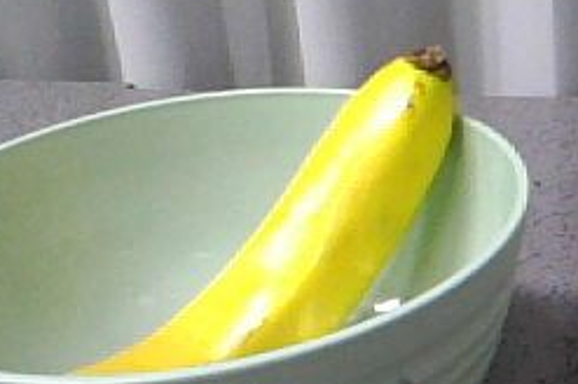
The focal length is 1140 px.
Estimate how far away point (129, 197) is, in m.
0.423
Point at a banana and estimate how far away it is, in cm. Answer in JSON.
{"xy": [321, 247], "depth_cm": 36.8}
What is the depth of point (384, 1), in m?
0.724
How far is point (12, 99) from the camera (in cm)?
75.5
